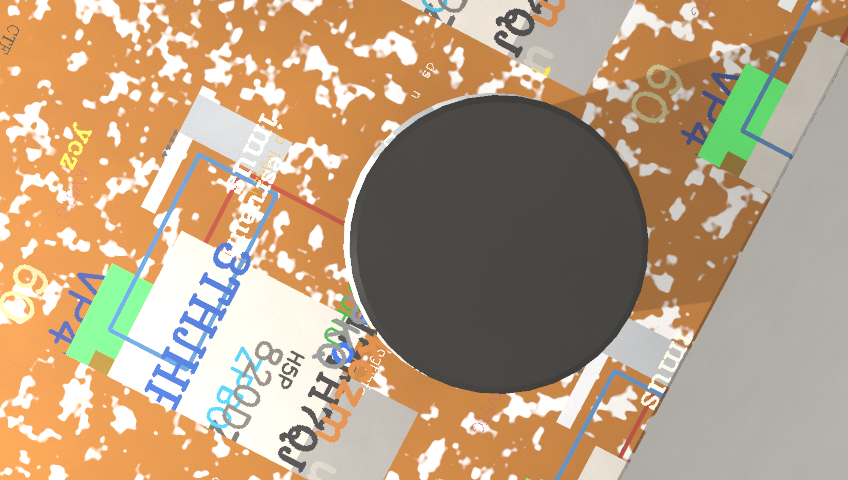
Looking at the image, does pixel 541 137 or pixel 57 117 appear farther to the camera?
pixel 57 117

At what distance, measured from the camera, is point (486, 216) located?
20.0 cm

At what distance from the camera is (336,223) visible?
33.0cm

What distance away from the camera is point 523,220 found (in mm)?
201

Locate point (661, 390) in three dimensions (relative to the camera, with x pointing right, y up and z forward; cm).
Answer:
(9.9, -6.3, 33.2)

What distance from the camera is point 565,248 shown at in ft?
0.659

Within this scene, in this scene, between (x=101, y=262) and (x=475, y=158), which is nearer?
(x=475, y=158)

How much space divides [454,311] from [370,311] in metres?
0.021

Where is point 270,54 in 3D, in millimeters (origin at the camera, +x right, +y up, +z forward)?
(-63, 76, 328)

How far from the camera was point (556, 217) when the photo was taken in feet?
0.658

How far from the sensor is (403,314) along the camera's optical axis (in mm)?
201

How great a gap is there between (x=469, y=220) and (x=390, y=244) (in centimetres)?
2.1

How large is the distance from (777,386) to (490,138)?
0.791 meters

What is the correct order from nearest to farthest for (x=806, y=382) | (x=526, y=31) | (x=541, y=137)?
(x=541, y=137) → (x=526, y=31) → (x=806, y=382)

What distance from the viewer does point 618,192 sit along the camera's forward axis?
0.657ft

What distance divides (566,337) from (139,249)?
7.94 inches

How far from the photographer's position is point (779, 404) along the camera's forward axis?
85.1cm
